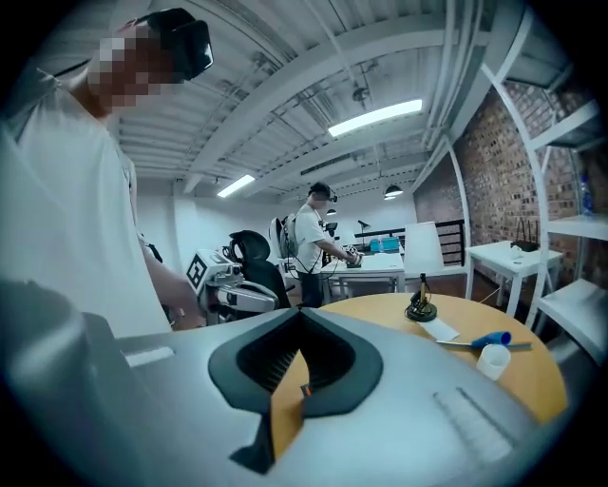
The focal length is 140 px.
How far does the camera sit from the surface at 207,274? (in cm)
roughly 22.3 cm
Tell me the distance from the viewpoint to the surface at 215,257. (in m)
roughly 0.259 m
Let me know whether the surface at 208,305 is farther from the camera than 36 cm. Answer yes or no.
no
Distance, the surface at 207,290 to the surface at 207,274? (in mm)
roughly 30 mm
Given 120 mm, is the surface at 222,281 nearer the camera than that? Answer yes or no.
no
